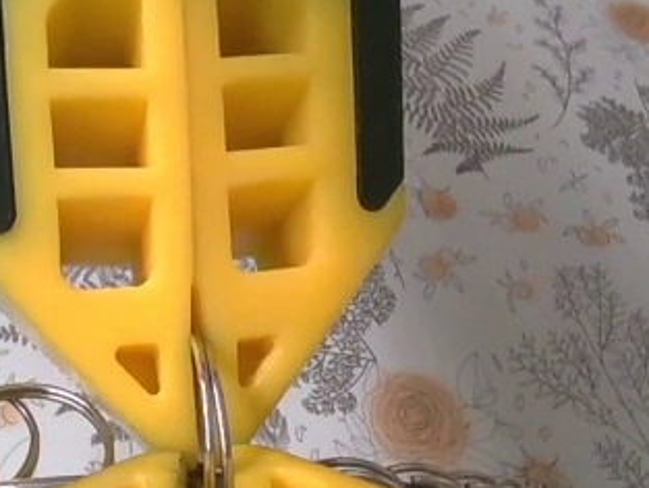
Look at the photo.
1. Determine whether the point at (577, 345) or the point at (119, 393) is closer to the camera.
The point at (119, 393) is closer.
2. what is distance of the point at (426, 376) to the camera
366 millimeters.
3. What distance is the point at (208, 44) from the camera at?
The camera is 91 millimeters from the point at (208, 44).
